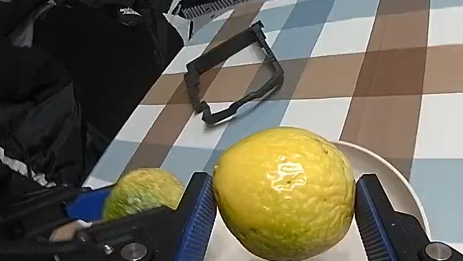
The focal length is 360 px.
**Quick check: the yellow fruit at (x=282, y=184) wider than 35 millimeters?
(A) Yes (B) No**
A

